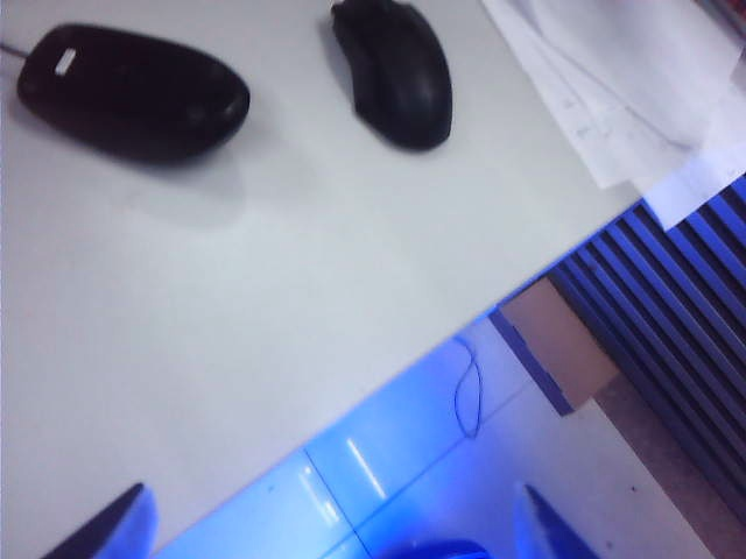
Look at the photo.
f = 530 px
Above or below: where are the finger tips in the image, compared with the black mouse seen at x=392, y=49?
The finger tips appear below the black mouse seen at x=392, y=49 in the image.
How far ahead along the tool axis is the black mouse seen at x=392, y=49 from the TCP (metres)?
0.283 metres from the fingertips.
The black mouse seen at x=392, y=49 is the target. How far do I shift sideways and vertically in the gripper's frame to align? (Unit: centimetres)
It's 1.2 centimetres to the right and 4.6 centimetres up.
